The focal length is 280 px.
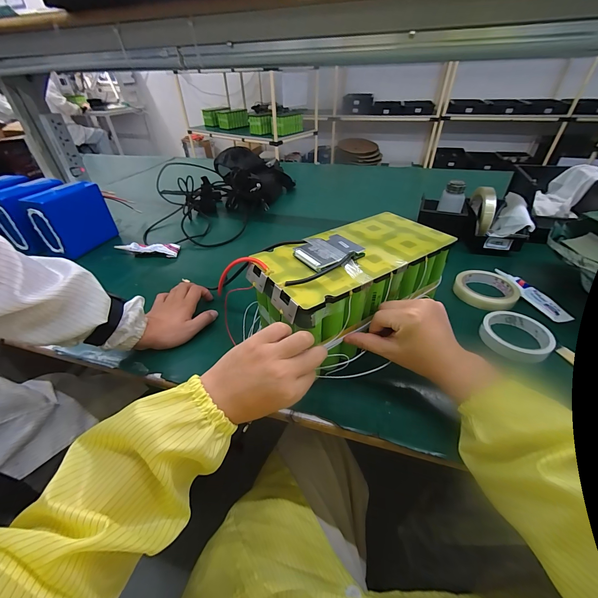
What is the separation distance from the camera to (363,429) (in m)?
0.330

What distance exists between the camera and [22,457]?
0.397 m

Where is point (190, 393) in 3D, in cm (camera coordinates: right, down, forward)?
(-10.5, 9.1, 26.8)

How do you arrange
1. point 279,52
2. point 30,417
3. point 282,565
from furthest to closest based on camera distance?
point 279,52 → point 30,417 → point 282,565

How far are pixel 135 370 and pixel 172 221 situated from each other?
1.851 feet

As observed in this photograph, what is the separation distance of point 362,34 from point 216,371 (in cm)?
57.3

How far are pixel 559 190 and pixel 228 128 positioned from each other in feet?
8.178

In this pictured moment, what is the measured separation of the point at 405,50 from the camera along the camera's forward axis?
467 millimetres

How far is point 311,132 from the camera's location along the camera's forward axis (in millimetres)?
2279

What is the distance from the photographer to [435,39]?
43.7 cm

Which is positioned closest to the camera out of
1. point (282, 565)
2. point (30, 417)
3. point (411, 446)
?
point (411, 446)

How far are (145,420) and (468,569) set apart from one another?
57.1cm

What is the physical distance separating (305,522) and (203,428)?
28.5cm

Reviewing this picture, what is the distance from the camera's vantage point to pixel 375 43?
0.466 metres

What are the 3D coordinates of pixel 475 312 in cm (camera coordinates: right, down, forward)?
(31.8, 2.4, 50.1)

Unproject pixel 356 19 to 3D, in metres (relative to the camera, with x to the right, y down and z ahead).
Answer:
(0.093, -0.452, 0.449)

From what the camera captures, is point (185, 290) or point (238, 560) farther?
point (185, 290)

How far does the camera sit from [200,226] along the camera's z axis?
0.831m

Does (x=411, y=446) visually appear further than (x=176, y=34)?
No

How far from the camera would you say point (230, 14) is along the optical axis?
19.33 inches

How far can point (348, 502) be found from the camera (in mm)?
481

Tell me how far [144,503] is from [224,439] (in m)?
0.078

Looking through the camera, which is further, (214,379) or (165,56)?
(165,56)
